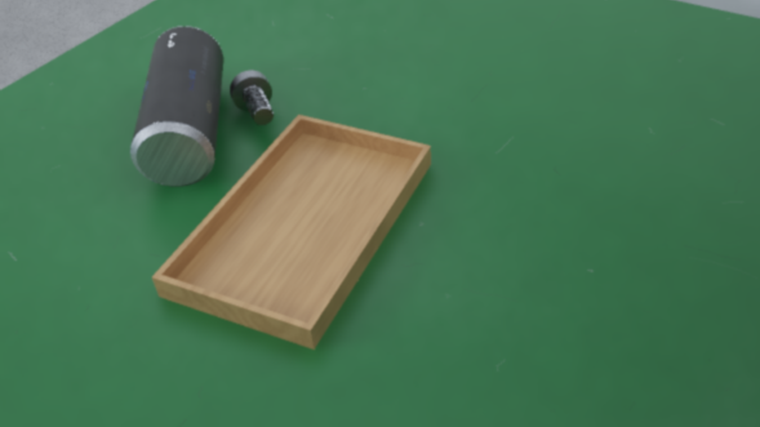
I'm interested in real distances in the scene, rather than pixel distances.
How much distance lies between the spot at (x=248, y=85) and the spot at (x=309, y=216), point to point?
13.6 centimeters
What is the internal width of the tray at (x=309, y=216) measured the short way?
9.5 centimeters
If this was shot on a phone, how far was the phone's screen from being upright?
43°
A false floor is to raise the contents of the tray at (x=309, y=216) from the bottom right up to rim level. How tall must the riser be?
1.3 centimeters
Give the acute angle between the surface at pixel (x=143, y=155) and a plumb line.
0°
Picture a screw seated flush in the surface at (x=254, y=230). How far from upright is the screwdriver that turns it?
0°
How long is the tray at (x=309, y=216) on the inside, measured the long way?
16.3 centimeters
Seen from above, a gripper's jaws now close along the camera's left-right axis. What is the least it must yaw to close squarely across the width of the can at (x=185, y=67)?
3°
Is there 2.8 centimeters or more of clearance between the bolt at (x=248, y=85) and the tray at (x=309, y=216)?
no
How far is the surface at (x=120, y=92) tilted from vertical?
90°
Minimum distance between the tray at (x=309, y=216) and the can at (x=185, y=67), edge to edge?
2.5 centimeters
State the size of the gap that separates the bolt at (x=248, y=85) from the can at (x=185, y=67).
0.6 centimeters
